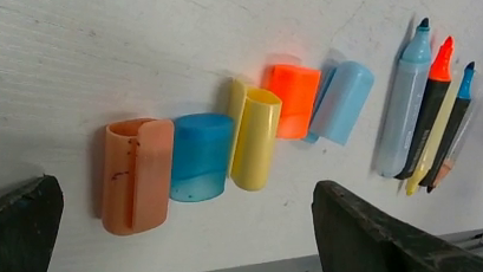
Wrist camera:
Operator: Tool tip moves 60 millimeters along its heading. Still short of the light blue cap at 344,98 afterwards?
Robot: yes
Operator: Say whether the orange cap at 292,83 is less than 190 millimeters from the pincer tips.
Robot: yes
Operator: Operator question: is the light blue cap at 344,98 on the right of the gripper?
Robot: yes
